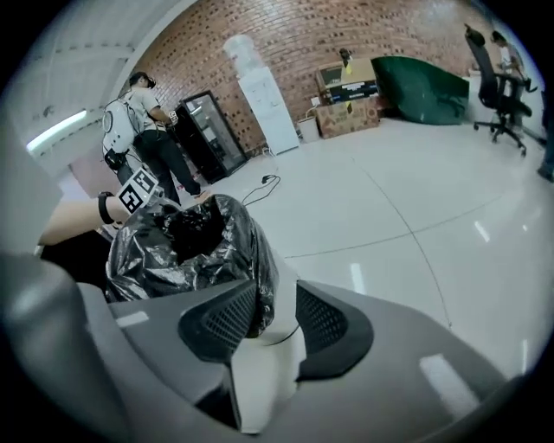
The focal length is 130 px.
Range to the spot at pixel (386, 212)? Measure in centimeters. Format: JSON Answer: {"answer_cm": 37.7}
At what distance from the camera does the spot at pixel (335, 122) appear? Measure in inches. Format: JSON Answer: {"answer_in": 40.4}
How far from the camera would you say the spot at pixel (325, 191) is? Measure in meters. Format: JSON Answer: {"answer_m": 0.589}
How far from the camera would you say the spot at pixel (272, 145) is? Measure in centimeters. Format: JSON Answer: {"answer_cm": 126.2}
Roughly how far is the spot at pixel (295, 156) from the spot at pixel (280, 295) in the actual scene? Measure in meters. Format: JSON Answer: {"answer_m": 1.080}
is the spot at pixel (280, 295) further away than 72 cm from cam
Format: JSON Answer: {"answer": false}
